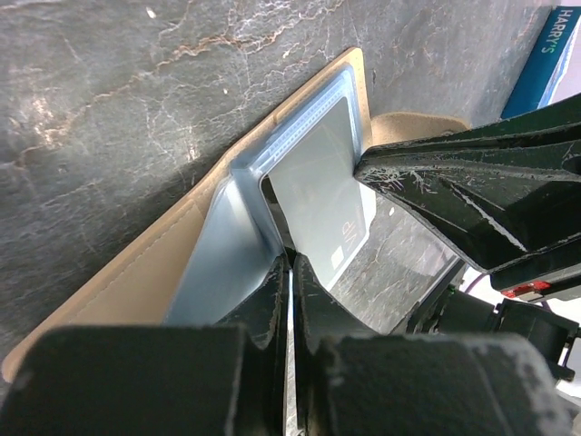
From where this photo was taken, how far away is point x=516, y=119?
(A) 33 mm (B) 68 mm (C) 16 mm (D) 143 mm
D
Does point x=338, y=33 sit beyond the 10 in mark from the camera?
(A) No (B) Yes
A
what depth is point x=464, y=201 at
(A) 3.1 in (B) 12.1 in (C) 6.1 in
C
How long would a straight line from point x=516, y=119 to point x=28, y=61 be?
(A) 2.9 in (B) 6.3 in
B
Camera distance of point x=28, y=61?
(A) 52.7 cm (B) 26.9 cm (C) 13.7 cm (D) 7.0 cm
D
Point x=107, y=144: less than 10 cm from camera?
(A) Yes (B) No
A
